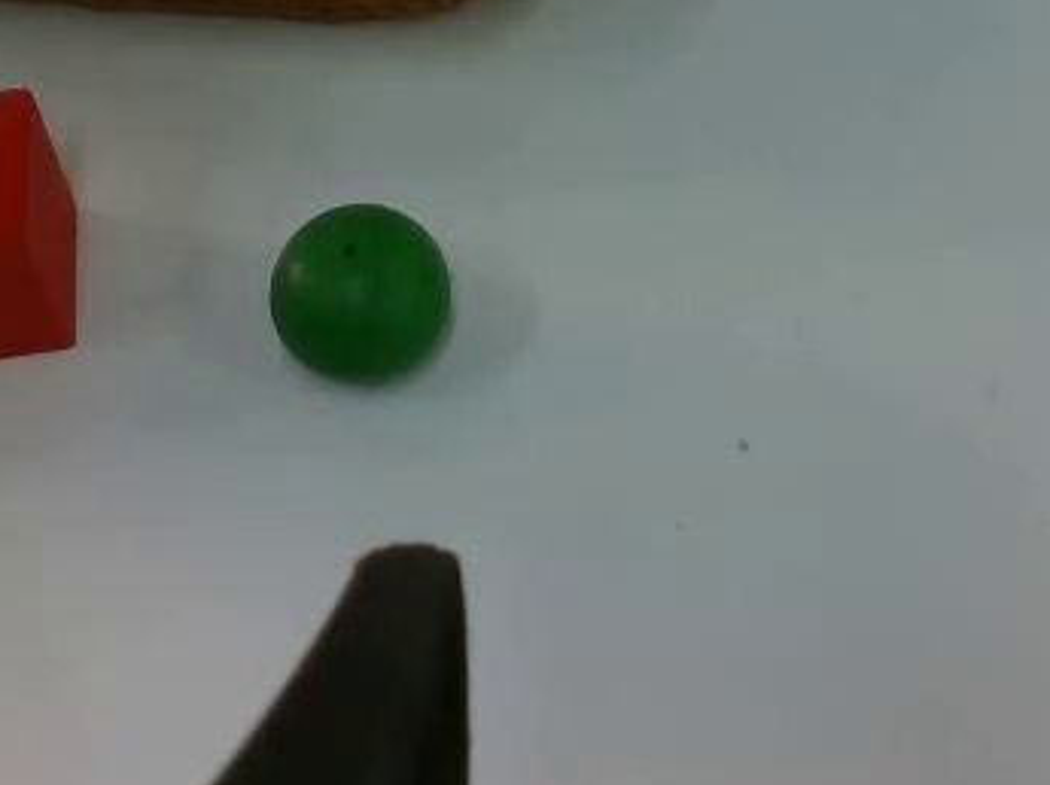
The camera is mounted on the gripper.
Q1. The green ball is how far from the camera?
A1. 437 mm

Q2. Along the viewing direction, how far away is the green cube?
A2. not in this picture

